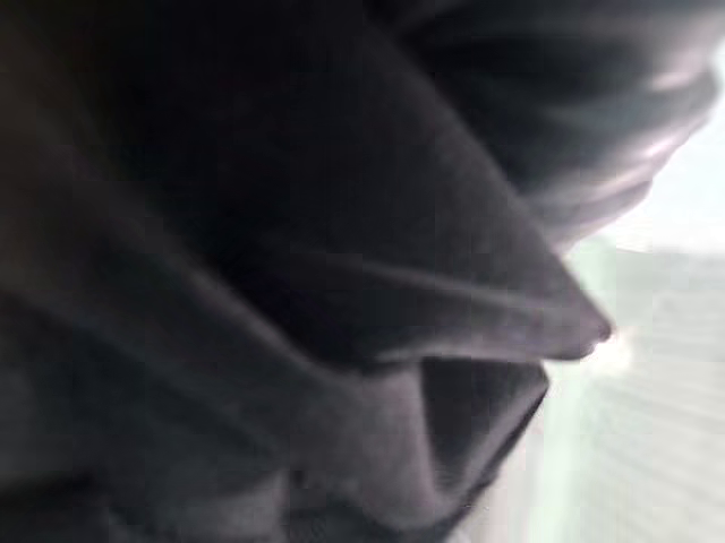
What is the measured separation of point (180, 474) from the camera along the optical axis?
0.227 feet

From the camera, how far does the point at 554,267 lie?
0.267 ft

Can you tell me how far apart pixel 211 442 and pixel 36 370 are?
1.24 inches

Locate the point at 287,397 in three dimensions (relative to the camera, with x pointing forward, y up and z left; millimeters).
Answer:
(67, -20, 16)

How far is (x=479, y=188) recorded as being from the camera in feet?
0.239

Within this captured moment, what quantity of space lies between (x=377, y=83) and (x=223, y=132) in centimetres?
2.9

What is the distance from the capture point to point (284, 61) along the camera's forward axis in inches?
2.46

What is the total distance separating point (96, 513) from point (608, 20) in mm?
137

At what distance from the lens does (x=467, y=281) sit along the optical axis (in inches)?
2.88

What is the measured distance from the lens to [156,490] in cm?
6.9

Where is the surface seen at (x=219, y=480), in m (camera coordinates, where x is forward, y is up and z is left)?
(0.072, -0.038, 0.030)

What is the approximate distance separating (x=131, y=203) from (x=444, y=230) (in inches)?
2.22

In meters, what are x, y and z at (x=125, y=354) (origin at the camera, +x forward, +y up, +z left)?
(0.061, -0.011, 0.042)

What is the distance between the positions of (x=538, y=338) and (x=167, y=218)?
8.7cm

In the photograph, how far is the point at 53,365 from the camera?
6.1 centimetres

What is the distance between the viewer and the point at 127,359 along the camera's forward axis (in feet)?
0.202

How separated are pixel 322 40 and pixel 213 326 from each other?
0.178 ft

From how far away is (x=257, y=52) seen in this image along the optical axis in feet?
0.202
